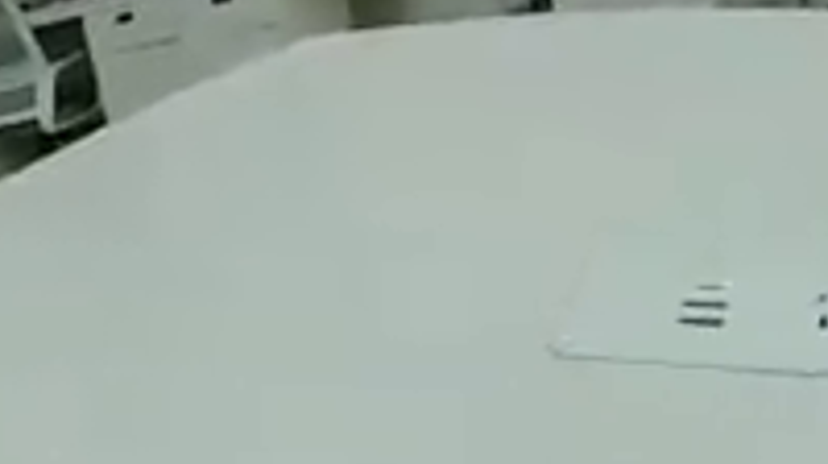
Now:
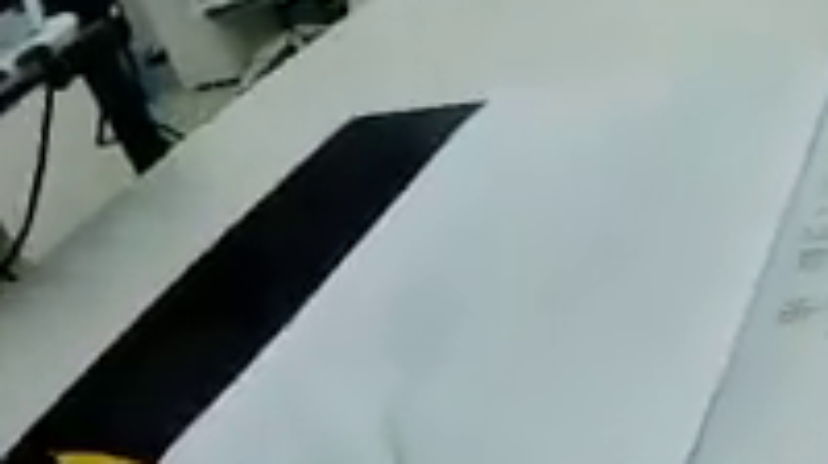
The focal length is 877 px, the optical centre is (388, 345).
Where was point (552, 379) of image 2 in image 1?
out of view
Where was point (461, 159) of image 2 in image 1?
out of view
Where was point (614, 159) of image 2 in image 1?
out of view
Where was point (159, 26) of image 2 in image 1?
out of view
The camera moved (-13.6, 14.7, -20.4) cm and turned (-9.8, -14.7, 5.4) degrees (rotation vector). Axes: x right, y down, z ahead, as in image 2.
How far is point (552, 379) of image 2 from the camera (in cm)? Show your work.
Match in image 1: out of view, so can't triangulate
Depth by eye ≈ 25.1 cm
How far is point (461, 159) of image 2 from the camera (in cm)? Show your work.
Match in image 1: out of view, so can't triangulate
Depth by eye ≈ 41.0 cm
